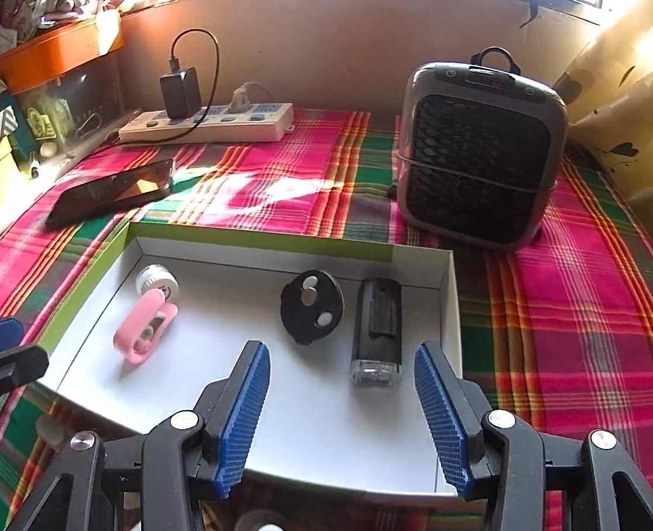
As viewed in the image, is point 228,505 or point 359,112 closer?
point 228,505

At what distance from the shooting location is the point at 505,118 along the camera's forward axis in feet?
0.630

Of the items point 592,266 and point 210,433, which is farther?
point 592,266

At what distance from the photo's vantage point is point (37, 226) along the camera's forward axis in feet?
1.054

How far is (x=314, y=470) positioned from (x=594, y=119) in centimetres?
47.8

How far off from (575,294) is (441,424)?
0.216m

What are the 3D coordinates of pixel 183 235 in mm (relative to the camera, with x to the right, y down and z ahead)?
(-104, -22, 248)

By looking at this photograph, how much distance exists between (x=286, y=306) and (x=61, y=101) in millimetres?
552

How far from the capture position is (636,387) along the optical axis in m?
0.166

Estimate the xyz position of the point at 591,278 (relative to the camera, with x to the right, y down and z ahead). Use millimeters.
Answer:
(218, 12, 239)

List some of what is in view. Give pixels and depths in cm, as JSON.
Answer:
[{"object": "charger", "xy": [181, 94], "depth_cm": 41.0}, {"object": "pink clip", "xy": [146, 329], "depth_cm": 20.4}, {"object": "black round disc", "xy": [313, 305], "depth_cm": 20.8}, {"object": "small white jar", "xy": [156, 281], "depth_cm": 21.6}, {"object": "phone", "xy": [113, 190], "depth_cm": 33.8}, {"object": "grey heater", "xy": [479, 153], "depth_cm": 21.4}]

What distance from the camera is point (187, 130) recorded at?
42.1cm

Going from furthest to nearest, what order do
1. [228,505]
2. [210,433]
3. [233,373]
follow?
[228,505]
[233,373]
[210,433]

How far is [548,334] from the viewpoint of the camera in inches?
8.13

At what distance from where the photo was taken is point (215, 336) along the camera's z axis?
21.6 centimetres

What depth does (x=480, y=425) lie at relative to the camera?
0.241ft

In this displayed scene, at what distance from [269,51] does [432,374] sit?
0.540 meters

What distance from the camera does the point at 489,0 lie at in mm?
345
